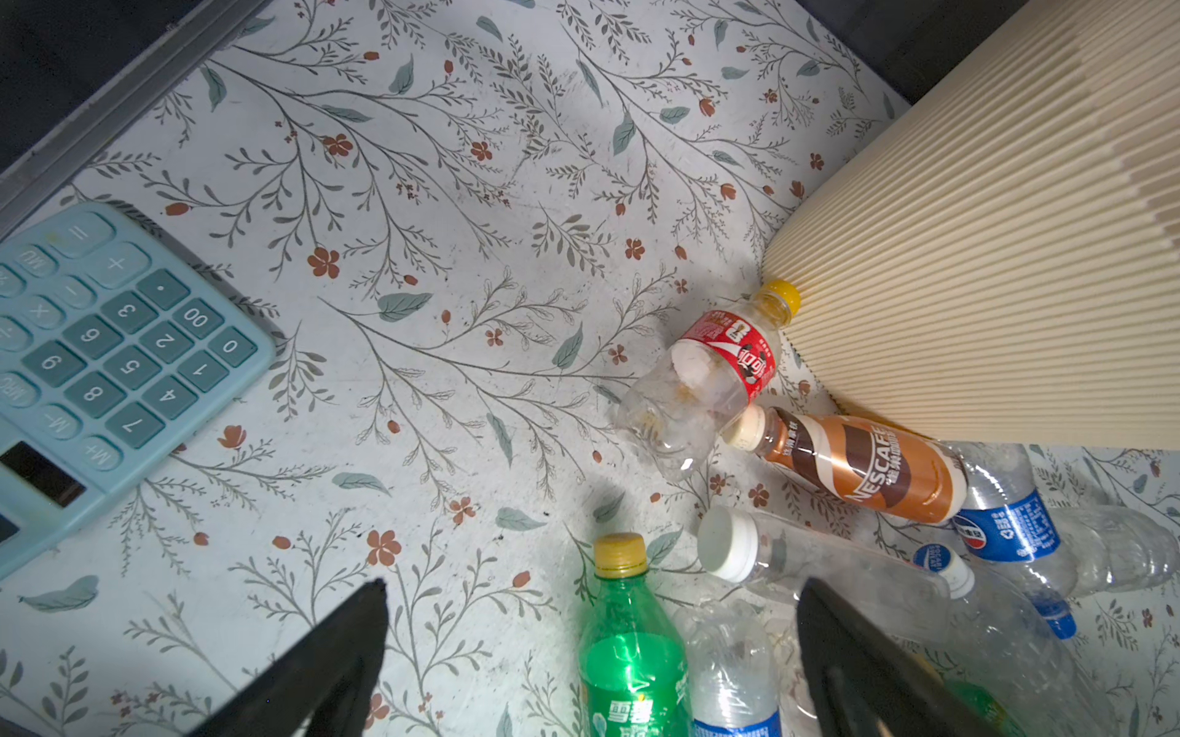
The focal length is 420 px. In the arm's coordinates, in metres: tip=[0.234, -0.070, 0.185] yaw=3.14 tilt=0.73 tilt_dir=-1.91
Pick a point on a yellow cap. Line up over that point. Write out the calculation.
Yellow cap: at (620, 554)
Spot straight below the gripper: (506, 518)
Offset right in the picture ≈ 0.059 m
Offset up in the picture ≈ -0.016 m
Picture right, in the arm's axes = (cos(yaw), sin(yaw)) = (cos(3.14), sin(3.14)) = (-1.000, 0.002)
Picture up, in the arm's axes = (-sin(yaw), cos(yaw)) = (-0.002, -1.000)
Move = offset right · picture right + offset up · picture up = 0.059 · (-1.000, 0.002) + (-0.016) · (-0.002, -1.000) = (-0.059, 0.016) m
Target = tip + move = (0.234, -0.070) + (-0.059, 0.016) = (0.175, -0.054) m
Length of the move = √((-0.059)² + 0.016²) = 0.061 m
Lined up to begin with (within 0.02 m)? 0.061 ≥ 0.02, so no
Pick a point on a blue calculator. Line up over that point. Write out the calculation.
Blue calculator: at (129, 349)
Spot straight below the gripper: (506, 518)
Offset right in the picture ≈ -0.189 m
Offset up in the picture ≈ 0.084 m
Picture right, in the arm's axes = (cos(yaw), sin(yaw)) = (cos(3.14), sin(3.14)) = (-1.000, 0.002)
Picture up, in the arm's axes = (-sin(yaw), cos(yaw)) = (-0.002, -1.000)
Move = offset right · picture right + offset up · picture up = -0.189 · (-1.000, 0.002) + 0.084 · (-0.002, -1.000) = (0.189, -0.084) m
Target = tip + move = (0.234, -0.070) + (0.189, -0.084) = (0.423, -0.154) m
Length of the move = √(0.189² + (-0.084)²) = 0.207 m
Lined up to begin with (within 0.02 m)? 0.207 ≥ 0.02, so no
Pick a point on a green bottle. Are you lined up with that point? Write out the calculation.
Green bottle: at (633, 664)
Spot straight below the gripper: (506, 518)
Offset right in the picture ≈ 0.061 m
Offset up in the picture ≈ -0.064 m
Picture right, in the arm's axes = (cos(yaw), sin(yaw)) = (cos(3.14), sin(3.14)) = (-1.000, 0.002)
Picture up, in the arm's axes = (-sin(yaw), cos(yaw)) = (-0.002, -1.000)
Move = offset right · picture right + offset up · picture up = 0.061 · (-1.000, 0.002) + (-0.064) · (-0.002, -1.000) = (-0.061, 0.064) m
Target = tip + move = (0.234, -0.070) + (-0.061, 0.064) = (0.173, -0.006) m
Length of the move = √((-0.061)² + 0.064²) = 0.088 m
Lined up (within 0.02 m)? 0.088 ≥ 0.02, so no
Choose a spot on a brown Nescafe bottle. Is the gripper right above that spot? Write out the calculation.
Brown Nescafe bottle: at (887, 469)
Spot straight below the gripper: (506, 518)
Offset right in the picture ≈ 0.242 m
Offset up in the picture ≈ 0.026 m
Picture right, in the arm's axes = (cos(yaw), sin(yaw)) = (cos(3.14), sin(3.14)) = (-1.000, 0.002)
Picture up, in the arm's axes = (-sin(yaw), cos(yaw)) = (-0.002, -1.000)
Move = offset right · picture right + offset up · picture up = 0.242 · (-1.000, 0.002) + 0.026 · (-0.002, -1.000) = (-0.242, -0.026) m
Target = tip + move = (0.234, -0.070) + (-0.242, -0.026) = (-0.008, -0.096) m
Length of the move = √((-0.242)² + (-0.026)²) = 0.243 m
Lined up (within 0.02 m)? 0.243 ≥ 0.02, so no
